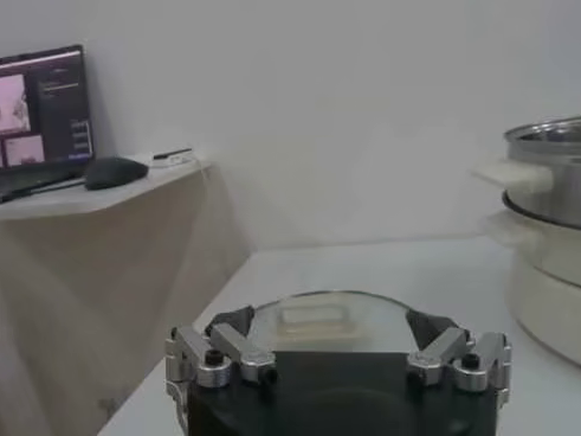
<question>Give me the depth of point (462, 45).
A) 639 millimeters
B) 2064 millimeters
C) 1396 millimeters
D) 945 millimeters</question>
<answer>A)</answer>
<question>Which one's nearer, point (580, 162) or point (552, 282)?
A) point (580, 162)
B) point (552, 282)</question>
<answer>A)</answer>
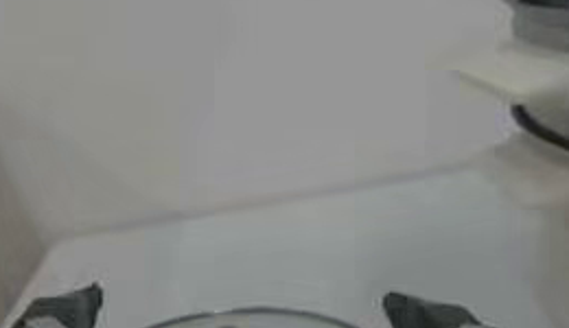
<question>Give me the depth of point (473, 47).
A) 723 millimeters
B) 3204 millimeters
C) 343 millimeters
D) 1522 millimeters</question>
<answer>A)</answer>
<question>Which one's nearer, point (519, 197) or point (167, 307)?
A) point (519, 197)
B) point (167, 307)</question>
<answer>A)</answer>
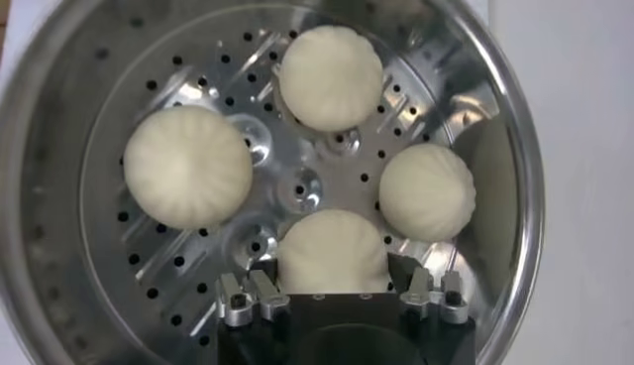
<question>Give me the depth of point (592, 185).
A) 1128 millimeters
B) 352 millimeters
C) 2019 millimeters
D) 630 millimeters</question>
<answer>B)</answer>
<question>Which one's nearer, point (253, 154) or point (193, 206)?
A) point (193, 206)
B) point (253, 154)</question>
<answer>A)</answer>
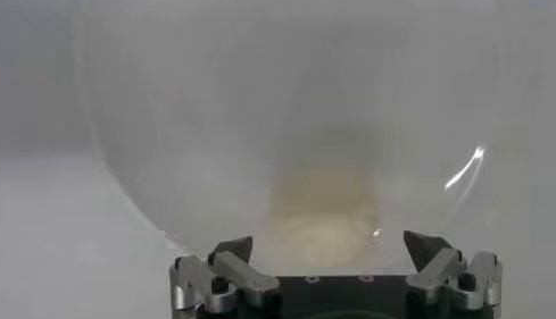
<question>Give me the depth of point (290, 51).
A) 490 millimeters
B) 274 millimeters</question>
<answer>B)</answer>
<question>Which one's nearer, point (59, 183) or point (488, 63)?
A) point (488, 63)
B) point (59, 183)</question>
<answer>B)</answer>
